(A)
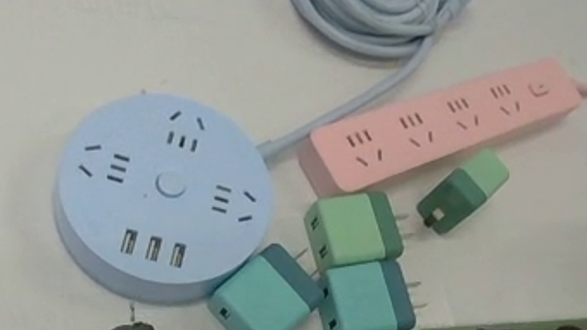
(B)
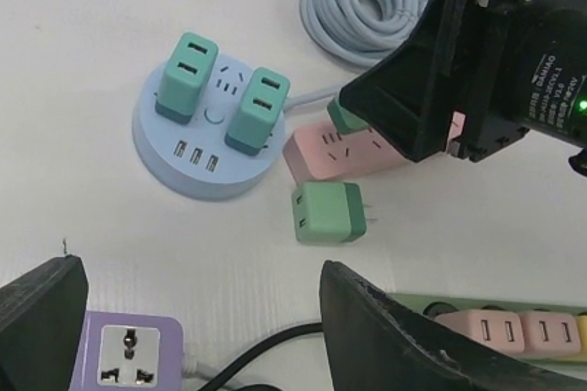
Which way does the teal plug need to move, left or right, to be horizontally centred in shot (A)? left
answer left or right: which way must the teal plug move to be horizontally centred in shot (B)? right
